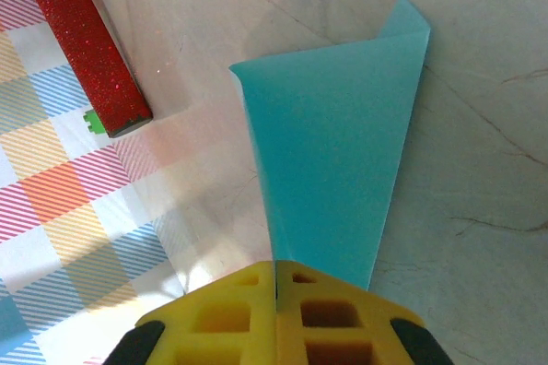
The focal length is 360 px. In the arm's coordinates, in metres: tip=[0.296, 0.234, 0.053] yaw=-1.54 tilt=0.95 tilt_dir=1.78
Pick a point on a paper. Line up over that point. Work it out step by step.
Paper: pixel (334, 153)
Where the gripper would land: (362, 225)
Offset right in the image ≈ -0.009 m
Offset up in the image ≈ 0.024 m
Image right, in the arm's axes = (cos(yaw), sin(yaw)) = (cos(-1.54), sin(-1.54)) = (0.031, -1.000)
Image up, in the arm's axes = (-sin(yaw), cos(yaw)) = (1.000, 0.031)
Move = offset right · image right + offset up · image up = -0.009 · (0.031, -1.000) + 0.024 · (1.000, 0.031) = (0.024, 0.010) m
New position = tip + move = (0.296, 0.234) + (0.024, 0.010) = (0.320, 0.244) m
Distance to move = √(0.024² + 0.010²) = 0.026 m
Lined up already (within 0.02 m)? 0.026 ≥ 0.02, so no
